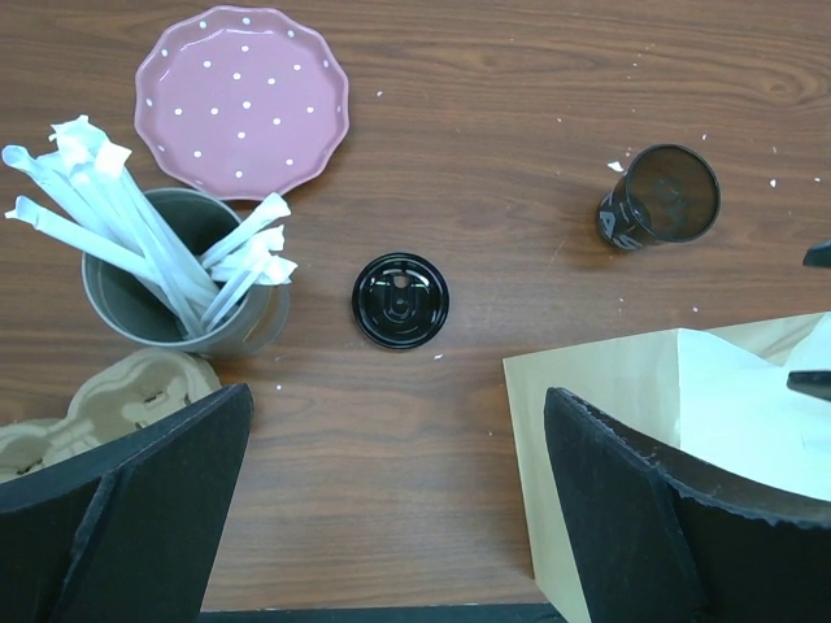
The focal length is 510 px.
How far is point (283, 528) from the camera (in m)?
0.450
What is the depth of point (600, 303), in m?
0.514
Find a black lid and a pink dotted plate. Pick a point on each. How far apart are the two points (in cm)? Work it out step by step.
Black lid: pixel (399, 295), depth ≈ 47.9 cm
Pink dotted plate: pixel (243, 87), depth ≈ 48.8 cm
Gap in the image plane ≈ 25.3 cm
Depth gap = 48.8 - 47.9 = 0.9 cm
Total distance = sqrt(gap in the image plane^2 + depth gap^2) = sqrt(25.3^2 + 0.9^2) = 25.3 cm
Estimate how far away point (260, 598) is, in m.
0.440
